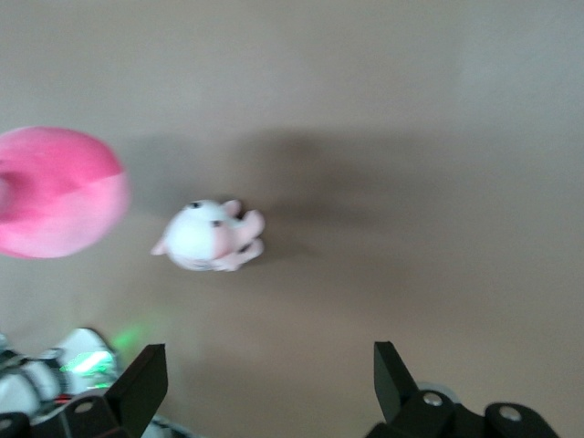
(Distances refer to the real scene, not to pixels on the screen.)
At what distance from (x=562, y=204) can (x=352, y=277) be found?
0.314m

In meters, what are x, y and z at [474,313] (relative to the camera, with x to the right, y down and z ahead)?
(0.272, 0.141, 0.531)

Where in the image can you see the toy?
(55, 192)

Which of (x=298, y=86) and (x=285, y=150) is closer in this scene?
(x=298, y=86)

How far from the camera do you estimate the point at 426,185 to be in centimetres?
50.8

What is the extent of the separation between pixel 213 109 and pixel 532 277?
57.1cm

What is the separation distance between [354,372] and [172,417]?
25.48 inches

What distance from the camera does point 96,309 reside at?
1.033m

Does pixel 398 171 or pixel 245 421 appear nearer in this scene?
pixel 398 171

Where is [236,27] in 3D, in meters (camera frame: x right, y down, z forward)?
(-0.093, -0.313, 0.569)

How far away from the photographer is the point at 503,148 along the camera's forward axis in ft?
1.481

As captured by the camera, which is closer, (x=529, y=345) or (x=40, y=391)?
(x=529, y=345)

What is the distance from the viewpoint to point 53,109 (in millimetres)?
846

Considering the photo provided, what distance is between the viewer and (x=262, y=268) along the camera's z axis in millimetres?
694

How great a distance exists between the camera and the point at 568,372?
0.494 metres

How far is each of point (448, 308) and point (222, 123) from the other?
49.2 centimetres

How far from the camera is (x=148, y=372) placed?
13.1cm

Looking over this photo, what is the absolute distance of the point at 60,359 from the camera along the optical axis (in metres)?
1.030
